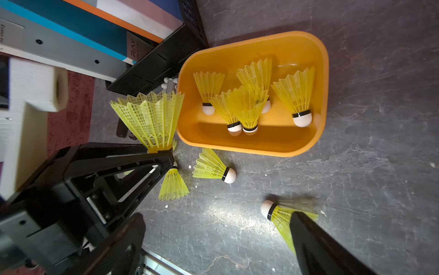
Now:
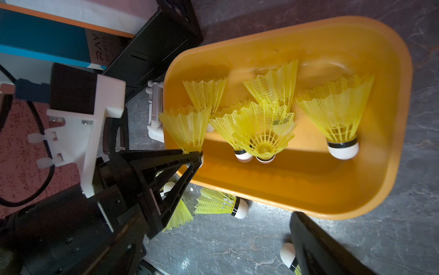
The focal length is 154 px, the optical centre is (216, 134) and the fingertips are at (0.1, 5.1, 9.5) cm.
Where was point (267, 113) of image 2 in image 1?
[251, 94]
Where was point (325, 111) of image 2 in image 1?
[287, 88]
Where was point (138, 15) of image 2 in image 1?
[168, 26]
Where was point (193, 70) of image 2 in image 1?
[201, 66]
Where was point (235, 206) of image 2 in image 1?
[225, 173]
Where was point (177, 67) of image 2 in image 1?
[190, 62]
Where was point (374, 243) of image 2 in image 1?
[329, 193]
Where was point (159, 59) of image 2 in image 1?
[176, 61]
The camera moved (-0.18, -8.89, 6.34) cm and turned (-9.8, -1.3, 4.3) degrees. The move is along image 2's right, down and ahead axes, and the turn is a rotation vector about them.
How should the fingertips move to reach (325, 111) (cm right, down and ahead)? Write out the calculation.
In image 1: (287, 88)
Lens distortion: small
With the camera's turn undone = (287, 88) rotated by (9.8, 1.3, -4.3) degrees = (292, 51)
Disparity in y = 51 − 111 = -60 px
Pixels from centre = 51 − 134 = -83 px
Depth = (focal length × move down − pixels from centre × move ahead) / disparity = (154 × (-8.89) − (-83) × 6.34) / (-60) = (-1369.06 − (-526.22)) / (-60) = -842.84 / (-60) = 14.0 cm
Right of the camera ≈ 9.9 cm
Down from the camera ≈ -1.9 cm
From the fingertips = (right, down, depth) − fingertips = (9.9, -1.9, 14.0) − (0.1, 5.1, 9.5) = (9.8, -7.0, 4.5) cm
Would closing now pinch that exact spot? no
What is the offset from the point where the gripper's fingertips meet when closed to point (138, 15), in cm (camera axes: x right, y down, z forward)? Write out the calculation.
In image 1: (168, 26)
Lens distortion: small, but non-square pixels can throw off triangulation
Estimated depth ≈ 19.4 cm
Right of the camera ≈ -9.9 cm
Down from the camera ≈ -14.0 cm
From the fingertips = (right, down, depth) − fingertips = (-9.9, -14.0, 19.4) − (0.1, 5.1, 9.5) = (-10.0, -19.1, 9.9) cm
Would closing now pinch that exact spot? no
